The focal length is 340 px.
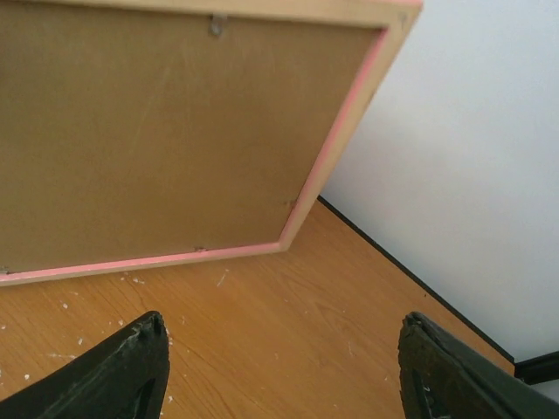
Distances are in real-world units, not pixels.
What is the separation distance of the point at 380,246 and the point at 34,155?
59.6 cm

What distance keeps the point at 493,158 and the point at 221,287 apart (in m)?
0.442

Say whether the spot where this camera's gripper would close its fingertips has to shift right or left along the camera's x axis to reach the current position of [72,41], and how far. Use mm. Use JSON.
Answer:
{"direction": "left", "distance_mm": 126}

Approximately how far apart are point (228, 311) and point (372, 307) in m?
0.250

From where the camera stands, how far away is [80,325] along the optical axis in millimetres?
404

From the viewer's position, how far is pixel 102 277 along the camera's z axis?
44.6 centimetres

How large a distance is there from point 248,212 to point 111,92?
0.208 m

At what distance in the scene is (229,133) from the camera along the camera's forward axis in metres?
0.299

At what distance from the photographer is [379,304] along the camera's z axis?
23.20 inches

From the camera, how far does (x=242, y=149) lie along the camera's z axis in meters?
0.320

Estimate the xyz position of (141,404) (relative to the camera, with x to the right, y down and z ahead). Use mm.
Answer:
(-33, 47, 80)

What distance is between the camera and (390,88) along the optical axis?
1.740 ft

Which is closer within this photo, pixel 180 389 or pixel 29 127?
pixel 29 127

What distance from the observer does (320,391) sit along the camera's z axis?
461 millimetres

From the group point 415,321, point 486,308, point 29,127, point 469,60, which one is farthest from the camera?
point 486,308

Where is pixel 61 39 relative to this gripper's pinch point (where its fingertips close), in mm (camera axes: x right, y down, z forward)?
(-131, -132, 105)

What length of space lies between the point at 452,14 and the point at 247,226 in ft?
1.253

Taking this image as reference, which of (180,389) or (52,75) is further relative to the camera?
(180,389)

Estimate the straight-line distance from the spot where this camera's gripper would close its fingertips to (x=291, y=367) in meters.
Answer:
0.416

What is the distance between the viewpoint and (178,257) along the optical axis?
43.3 cm

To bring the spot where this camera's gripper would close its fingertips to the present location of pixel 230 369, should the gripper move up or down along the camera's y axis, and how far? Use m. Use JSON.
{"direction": "down", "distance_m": 0.175}

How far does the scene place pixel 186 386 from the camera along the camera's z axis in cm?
40.7

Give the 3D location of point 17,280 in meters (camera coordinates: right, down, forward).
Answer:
(-0.283, 0.079, 0.364)

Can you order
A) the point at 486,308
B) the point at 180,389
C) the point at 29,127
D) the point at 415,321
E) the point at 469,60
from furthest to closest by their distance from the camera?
the point at 486,308, the point at 469,60, the point at 180,389, the point at 29,127, the point at 415,321

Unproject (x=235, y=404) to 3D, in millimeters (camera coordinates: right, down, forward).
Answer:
(-53, 240, 414)

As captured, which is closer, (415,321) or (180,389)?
(415,321)

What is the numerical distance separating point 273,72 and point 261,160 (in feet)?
0.315
